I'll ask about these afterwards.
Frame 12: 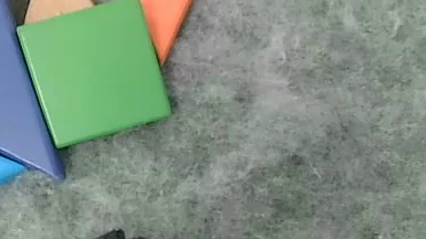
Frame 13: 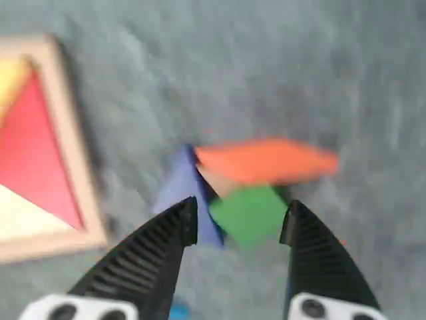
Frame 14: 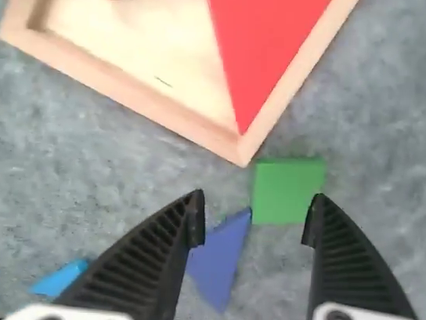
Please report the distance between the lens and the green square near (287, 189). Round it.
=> It's roughly 0.18 m from the lens.
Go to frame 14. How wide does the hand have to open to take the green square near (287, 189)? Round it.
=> 0.03 m wide.
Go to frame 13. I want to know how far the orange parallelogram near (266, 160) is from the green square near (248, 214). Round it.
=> Around 0.03 m.
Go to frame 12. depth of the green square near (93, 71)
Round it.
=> 0.15 m.
